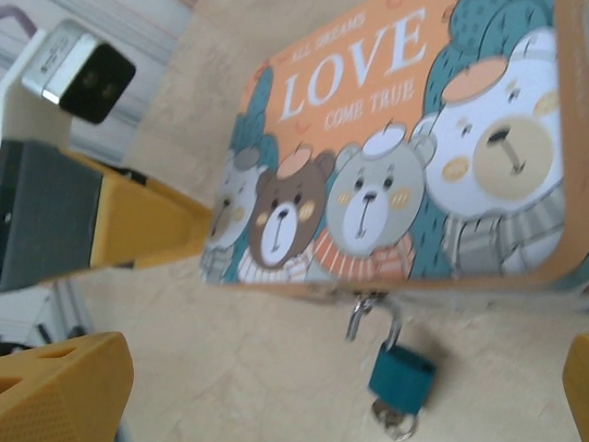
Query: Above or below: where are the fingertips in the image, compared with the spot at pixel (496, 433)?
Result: Above.
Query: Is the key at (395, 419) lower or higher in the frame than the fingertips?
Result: Lower.
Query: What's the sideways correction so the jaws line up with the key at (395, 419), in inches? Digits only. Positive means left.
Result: -0.8
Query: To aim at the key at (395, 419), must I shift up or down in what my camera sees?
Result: down
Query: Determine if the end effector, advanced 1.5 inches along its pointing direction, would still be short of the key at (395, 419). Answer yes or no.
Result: Yes.
